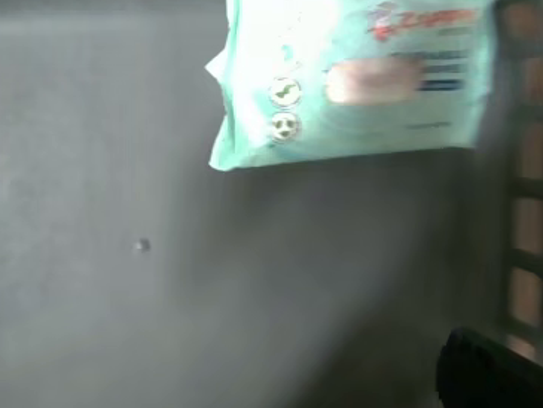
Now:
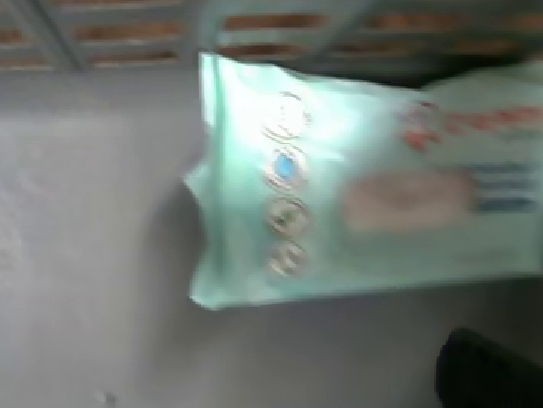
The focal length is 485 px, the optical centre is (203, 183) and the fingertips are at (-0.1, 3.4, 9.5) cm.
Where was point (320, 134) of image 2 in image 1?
[310, 27]
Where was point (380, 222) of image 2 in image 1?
[353, 97]
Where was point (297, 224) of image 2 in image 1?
[293, 96]
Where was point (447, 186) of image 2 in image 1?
[401, 69]
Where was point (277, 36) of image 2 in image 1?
out of view
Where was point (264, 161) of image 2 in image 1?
[269, 47]
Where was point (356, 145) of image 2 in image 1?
[336, 35]
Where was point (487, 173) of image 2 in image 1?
[430, 60]
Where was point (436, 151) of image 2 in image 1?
[394, 41]
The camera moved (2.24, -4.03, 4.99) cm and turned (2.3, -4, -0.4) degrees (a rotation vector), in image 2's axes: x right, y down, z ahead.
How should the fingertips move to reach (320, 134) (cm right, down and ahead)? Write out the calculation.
In image 1: (310, 27)
Lens distortion: small
Corrected for the turn = (310, 27) rotated by (-2.3, 4, 0.4) degrees = (346, 46)
Shift in y = 46 - 134 = -88 px
Pixels from centre = 46 - 183 = -137 px
Depth = (focal length * move down - pixels from centre * move ahead) / shift = (485 * (-4.03) - (-137) * 4.99) / (-88) = (-1954.55 - (-683.63)) / (-88) = -1270.92 / (-88) = 14.4 cm
Right of the camera = (x - centre x) * depth / focal length = (320 - 203) * 14.4 / 485 = 3.5 cm
Down from the camera = (y - centre y) * depth / focal length = (134 - 183) * 14.4 / 485 = -1.5 cm
Offset = (right, down, depth) - fingertips = (3.5, -1.5, 14.4) - (-0.1, 3.4, 9.5) = (3.6, -4.9, 4.9) cm
If I closed now, would that point be between the fingertips? no
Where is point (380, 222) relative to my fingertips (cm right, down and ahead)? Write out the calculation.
In image 1: (353, 97)
Lens distortion: small
Corrected for the turn = (353, 97) rotated by (-2.3, 4, 0.4) degrees = (390, 116)
Shift in y = 116 - 222 = -106 px
Pixels from centre = 116 - 183 = -67 px
Depth = (focal length * move down - pixels from centre * move ahead) / shift = (485 * (-4.03) - (-67) * 4.99) / (-106) = (-1954.55 - (-334.33)) / (-106) = -1620.22 / (-106) = 15.3 cm
Right of the camera = (x - centre x) * depth / focal length = (380 - 203) * 15.3 / 485 = 5.6 cm
Down from the camera = (y - centre y) * depth / focal length = (222 - 183) * 15.3 / 485 = 1.2 cm
Offset = (right, down, depth) - fingertips = (5.6, 1.2, 15.3) - (-0.1, 3.4, 9.5) = (5.7, -2.2, 5.8) cm
If I closed now, would that point be between the fingertips? no
